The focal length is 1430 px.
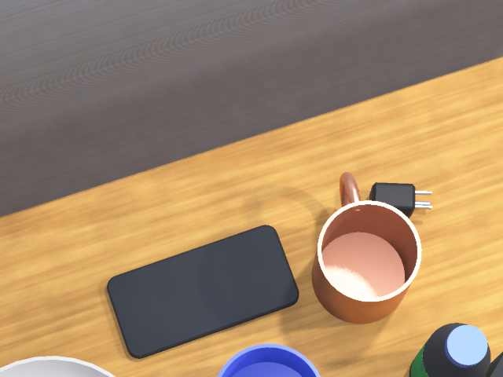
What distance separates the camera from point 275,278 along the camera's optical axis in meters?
1.220

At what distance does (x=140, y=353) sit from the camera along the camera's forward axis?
47.29 inches

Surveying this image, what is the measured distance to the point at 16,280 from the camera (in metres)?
1.226

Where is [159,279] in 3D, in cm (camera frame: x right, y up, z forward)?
(-7.9, -7.7, 121.9)

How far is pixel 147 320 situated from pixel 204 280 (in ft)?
0.195

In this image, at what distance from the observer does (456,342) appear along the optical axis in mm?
1061

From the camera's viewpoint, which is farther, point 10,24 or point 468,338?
point 10,24

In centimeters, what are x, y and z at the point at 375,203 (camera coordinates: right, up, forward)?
(9.9, -1.2, 115.0)

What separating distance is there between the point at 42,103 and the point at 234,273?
0.636 meters

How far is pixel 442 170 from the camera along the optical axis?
1257 millimetres

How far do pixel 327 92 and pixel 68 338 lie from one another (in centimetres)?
97.9

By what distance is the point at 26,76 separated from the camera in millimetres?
1684

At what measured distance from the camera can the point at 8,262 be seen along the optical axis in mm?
1230

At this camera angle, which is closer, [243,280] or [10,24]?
[243,280]

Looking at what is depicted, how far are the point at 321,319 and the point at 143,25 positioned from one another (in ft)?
1.845

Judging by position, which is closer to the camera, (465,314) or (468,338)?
(468,338)

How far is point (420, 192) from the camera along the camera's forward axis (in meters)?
1.225

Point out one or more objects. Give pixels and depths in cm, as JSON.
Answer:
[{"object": "mug", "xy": [364, 258], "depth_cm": 123.0}, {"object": "plug", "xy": [399, 196], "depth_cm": 121.4}]
